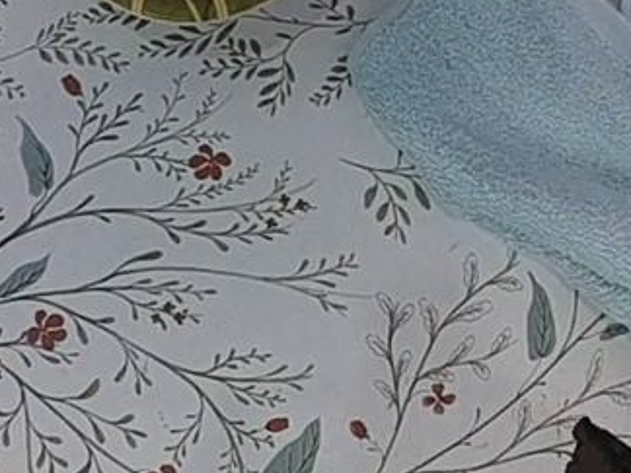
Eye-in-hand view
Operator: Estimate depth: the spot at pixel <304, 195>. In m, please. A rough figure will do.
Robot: roughly 0.25 m
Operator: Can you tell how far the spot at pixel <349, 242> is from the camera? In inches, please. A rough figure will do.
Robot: roughly 10 in
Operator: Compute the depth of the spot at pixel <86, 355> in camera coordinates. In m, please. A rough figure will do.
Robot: roughly 0.24 m
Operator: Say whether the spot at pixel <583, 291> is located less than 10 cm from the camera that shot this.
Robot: no
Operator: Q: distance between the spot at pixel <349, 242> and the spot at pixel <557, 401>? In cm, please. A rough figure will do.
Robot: roughly 11 cm
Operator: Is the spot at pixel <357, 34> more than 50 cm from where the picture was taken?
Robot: no
